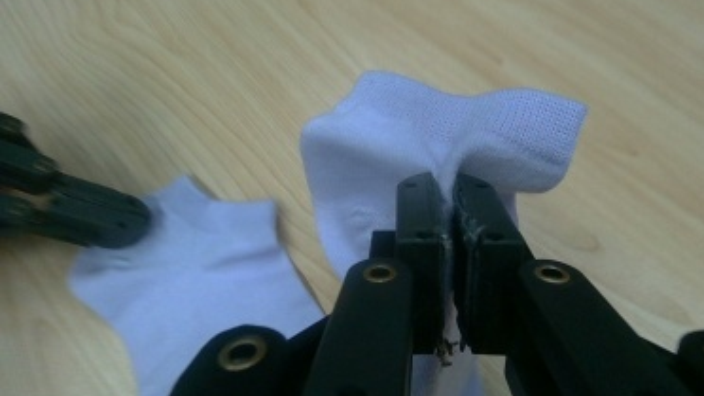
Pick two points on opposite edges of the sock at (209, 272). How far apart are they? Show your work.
Physical size ≈ 8.4 cm
Endpoints: (114, 328), (276, 233)
Size in pixels = √((276 - 114)² + (328 - 233)²) = 188 px
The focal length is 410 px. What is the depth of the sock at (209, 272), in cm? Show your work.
Depth = focal length · physical size / size in pixels = 410 · 8.4 / 188 = 18.3 cm
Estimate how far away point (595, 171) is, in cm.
22.8
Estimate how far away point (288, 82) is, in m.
0.259
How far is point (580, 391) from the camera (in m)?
0.050
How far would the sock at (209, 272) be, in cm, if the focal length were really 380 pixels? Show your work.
Depth = focal length · physical size / size in pixels = 380 · 8.4 / 188 = 17.0 cm
